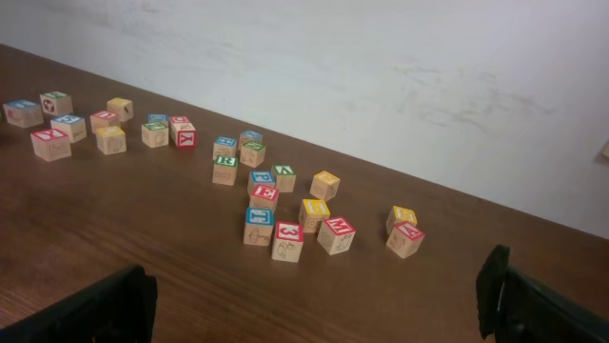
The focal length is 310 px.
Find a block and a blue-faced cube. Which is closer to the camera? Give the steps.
Block: pixel (288, 239), depth ~ 32.8 cm
Blue-faced cube: pixel (225, 144), depth ~ 48.8 cm
Depths: 32.8 < 48.8
Answer: block
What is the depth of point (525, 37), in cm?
47.7
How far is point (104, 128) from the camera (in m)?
0.448
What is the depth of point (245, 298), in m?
0.289
